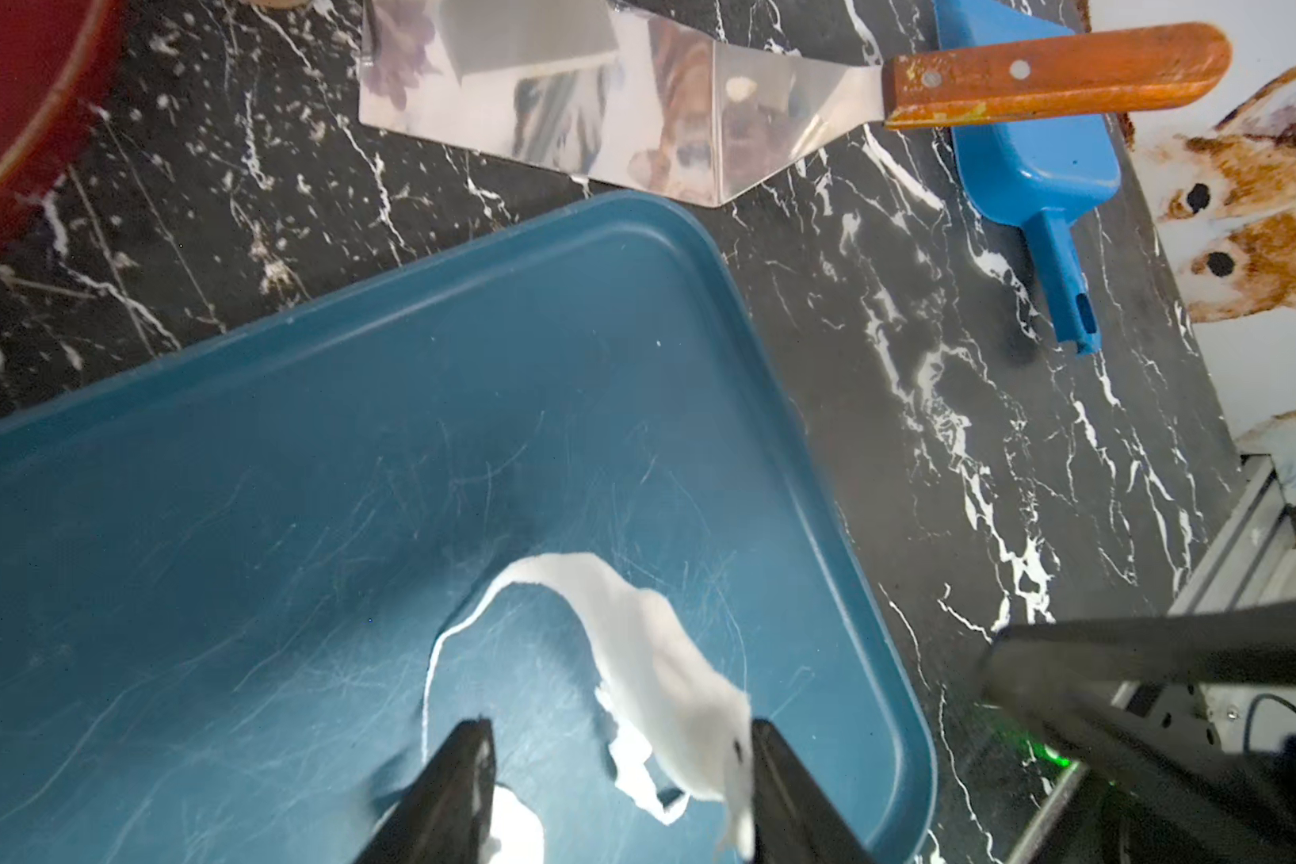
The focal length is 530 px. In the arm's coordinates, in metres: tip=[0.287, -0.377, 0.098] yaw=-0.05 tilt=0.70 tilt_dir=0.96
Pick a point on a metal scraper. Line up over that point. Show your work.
Metal scraper: pixel (537, 73)
Going straight down, the gripper lands at: (519, 649)
Error right in the picture: about 0.004 m
Error up in the picture: about 0.184 m
Picture right, in the arm's axes = (cos(yaw), sin(yaw)) = (cos(-0.05), sin(-0.05)) = (0.999, -0.050)
Picture up, in the arm's axes = (-sin(yaw), cos(yaw)) = (0.050, 0.999)
Move = error right * picture right + error up * picture up = 0.004 * (0.999, -0.050) + 0.184 * (0.050, 0.999) = (0.013, 0.184) m
Goal = tip + move = (0.287, -0.377) + (0.013, 0.184) = (0.300, -0.193) m
Length of the move = sqrt(0.013^2 + 0.184^2) = 0.184 m
Already lined up (within 0.02 m)? 0.184 >= 0.02, so no
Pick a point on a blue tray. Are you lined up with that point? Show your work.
Blue tray: pixel (178, 568)
Going straight down, the gripper lands at: (519, 649)
Error right in the picture: about -0.086 m
Error up in the picture: about 0.027 m
Picture right, in the arm's axes = (cos(yaw), sin(yaw)) = (cos(-0.05), sin(-0.05)) = (0.999, -0.050)
Picture up, in the arm's axes = (-sin(yaw), cos(yaw)) = (0.050, 0.999)
Move = error right * picture right + error up * picture up = -0.086 * (0.999, -0.050) + 0.027 * (0.050, 0.999) = (-0.085, 0.031) m
Goal = tip + move = (0.287, -0.377) + (-0.085, 0.031) = (0.202, -0.346) m
Length of the move = sqrt((-0.085)^2 + 0.031^2) = 0.090 m
Lined up (within 0.02 m)? 0.090 >= 0.02, so no
